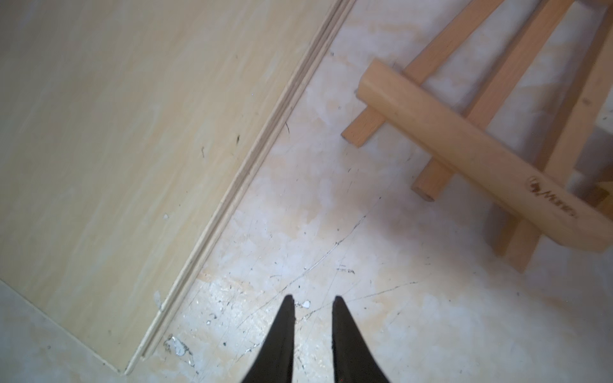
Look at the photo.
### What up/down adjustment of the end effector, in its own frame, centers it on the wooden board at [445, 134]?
The gripper should go 51 mm up.

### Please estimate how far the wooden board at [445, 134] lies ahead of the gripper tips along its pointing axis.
94 mm more.

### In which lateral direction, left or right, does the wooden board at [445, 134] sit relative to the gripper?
Confirmed: right.

